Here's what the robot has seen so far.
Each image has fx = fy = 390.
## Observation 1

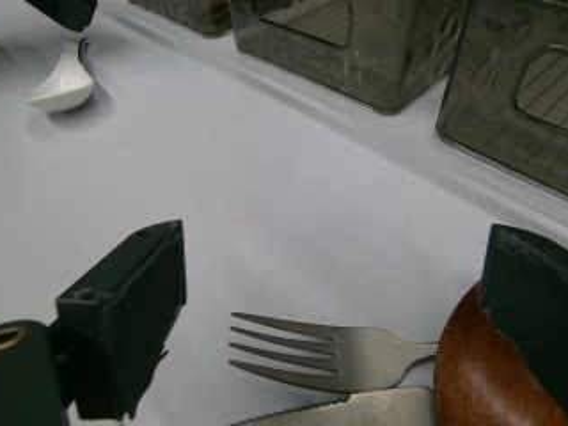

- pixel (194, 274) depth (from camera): 6.6 in
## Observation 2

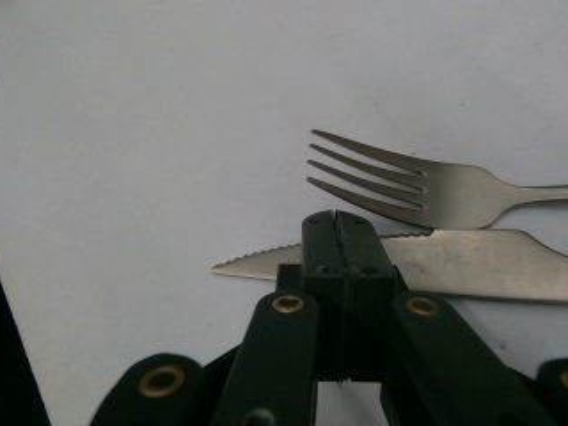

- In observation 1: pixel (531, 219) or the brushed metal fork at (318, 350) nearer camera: the brushed metal fork at (318, 350)
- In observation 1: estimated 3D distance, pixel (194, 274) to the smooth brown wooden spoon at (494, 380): 4.6 in
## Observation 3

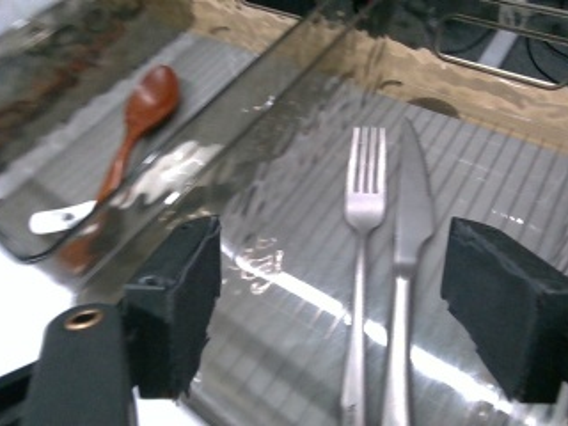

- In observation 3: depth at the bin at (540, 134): 9.6 in
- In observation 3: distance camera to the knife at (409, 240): 8.5 in
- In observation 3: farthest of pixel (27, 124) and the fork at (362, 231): pixel (27, 124)
